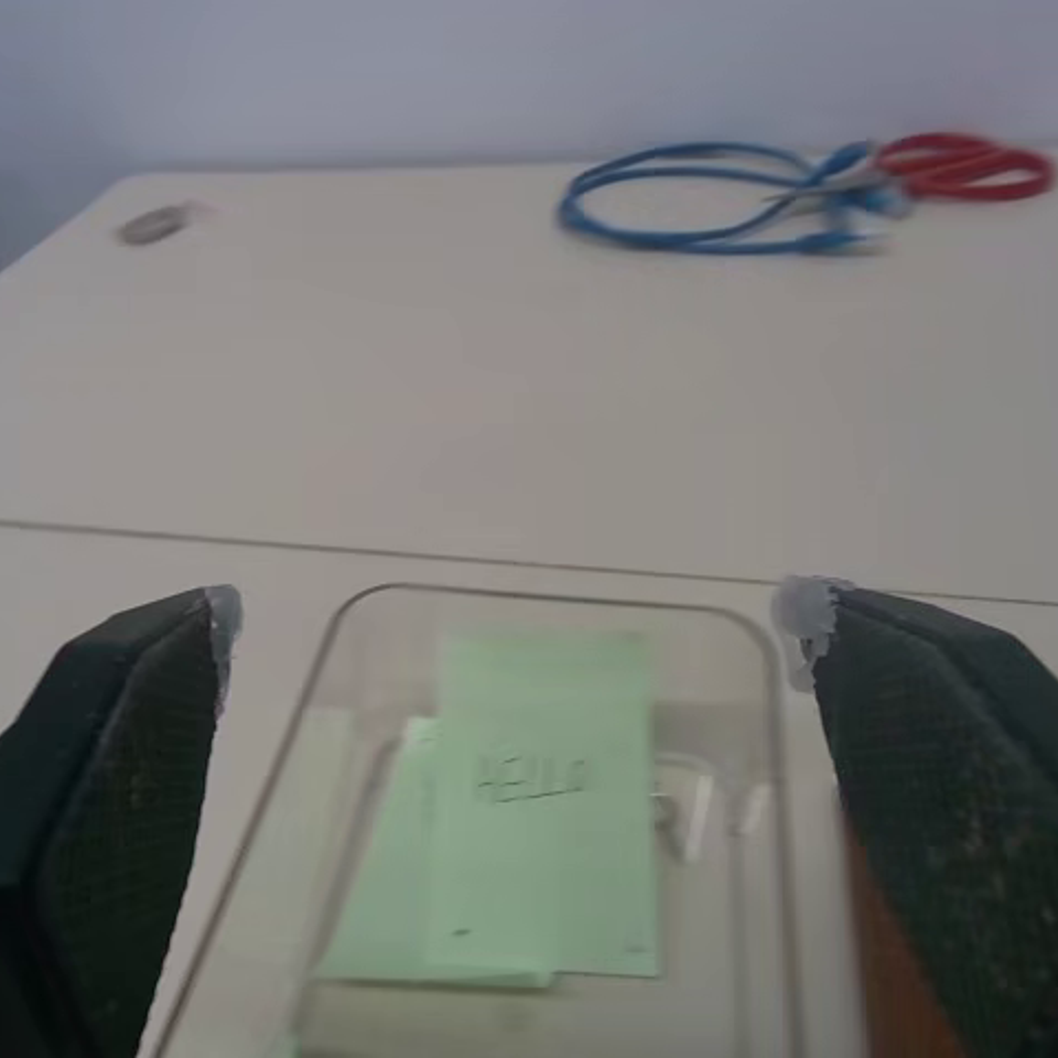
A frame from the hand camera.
[INFO] the green note @ (543,827) width across: 5.2 centimetres
[INFO] the green note @ (543,827) depth: 21.1 centimetres
